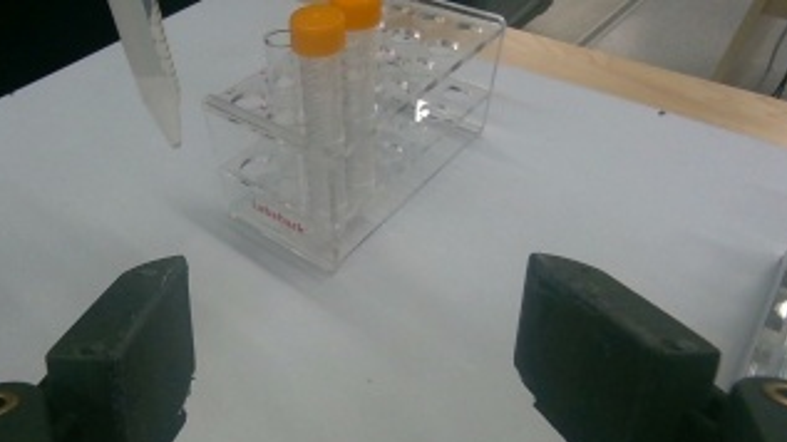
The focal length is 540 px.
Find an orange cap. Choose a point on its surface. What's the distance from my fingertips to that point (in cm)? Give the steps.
Where the fingertips would meet: pixel (359, 329), depth: about 11.2 cm
Orange cap: pixel (309, 33), depth: about 19.6 cm
Ahead = object depth - fingertip depth = 19.6 - 11.2 = 8.4 cm
Right of the fingertips: about -1.2 cm
Down from the fingertips: about -10.3 cm
Straight-line distance = sqrt(ahead^2 + right^2 + down^2) = sqrt(8.4^2 + (-1.2)^2 + (-10.3)^2) = 13.3 cm
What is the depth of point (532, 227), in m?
0.294
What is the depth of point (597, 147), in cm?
33.4
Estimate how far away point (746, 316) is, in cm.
24.8
